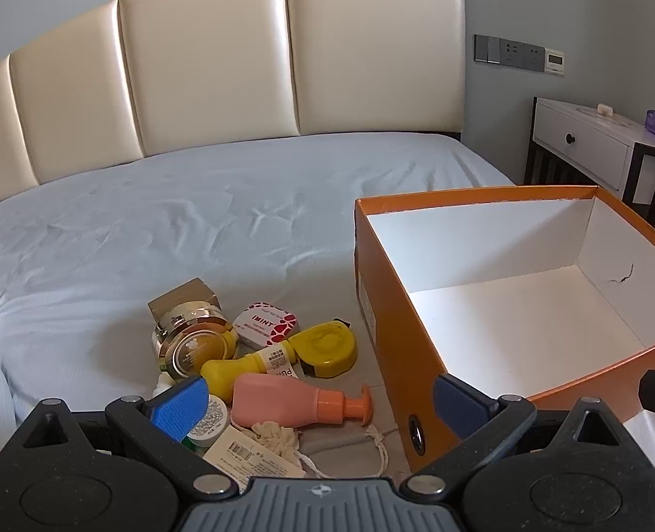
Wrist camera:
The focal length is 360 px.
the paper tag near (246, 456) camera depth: 0.218 m.
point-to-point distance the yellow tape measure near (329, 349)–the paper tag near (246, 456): 0.117 m.
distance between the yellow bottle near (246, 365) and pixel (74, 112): 1.060 m.
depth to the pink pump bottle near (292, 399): 0.248 m.
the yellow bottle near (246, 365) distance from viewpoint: 0.287 m.
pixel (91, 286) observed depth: 0.443 m.
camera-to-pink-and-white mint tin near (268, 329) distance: 0.333 m.
